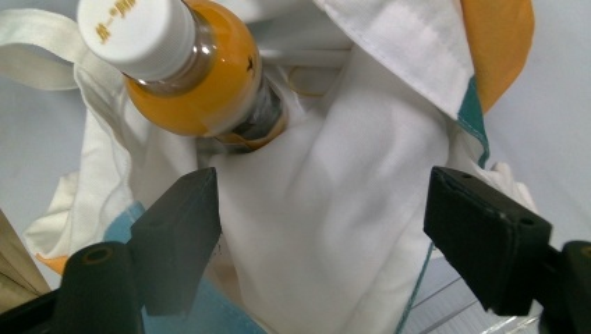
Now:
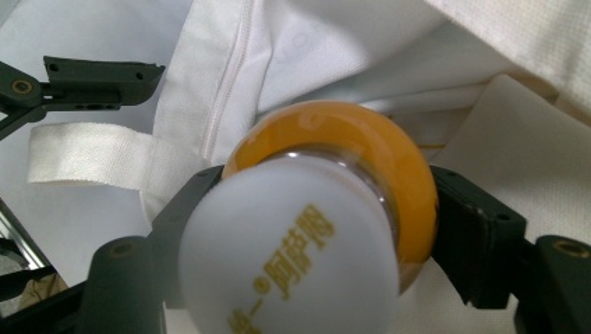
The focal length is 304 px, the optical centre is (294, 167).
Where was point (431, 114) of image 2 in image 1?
[318, 73]
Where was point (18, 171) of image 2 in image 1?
out of view
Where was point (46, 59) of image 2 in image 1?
moved
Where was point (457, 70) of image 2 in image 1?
[331, 36]
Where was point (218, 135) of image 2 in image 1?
hidden
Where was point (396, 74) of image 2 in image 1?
[289, 33]
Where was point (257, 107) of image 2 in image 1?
hidden
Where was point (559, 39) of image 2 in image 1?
out of view
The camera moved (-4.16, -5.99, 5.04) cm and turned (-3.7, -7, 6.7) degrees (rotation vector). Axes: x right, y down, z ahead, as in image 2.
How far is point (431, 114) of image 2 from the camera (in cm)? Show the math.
In image 1: (318, 73)
Lens distortion: small
Without the rotation = (318, 73) rotated by (3.7, 7, -6.7) degrees = (344, 45)
Parallax in x = 344 − 431 = -87 px
Pixels from centre = 344 − 294 = 50 px
Depth = (focal length × move right − pixels from centre × move ahead) / parallax = (304 × (-4.16) − 50 × 5.04) / (-87) = (-1264.64 − 252) / (-87) = -1516.64 / (-87) = 17.4 cm
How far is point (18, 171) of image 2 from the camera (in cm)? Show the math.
In image 1: out of view, so can't triangulate
Depth by eye ≈ 25.2 cm
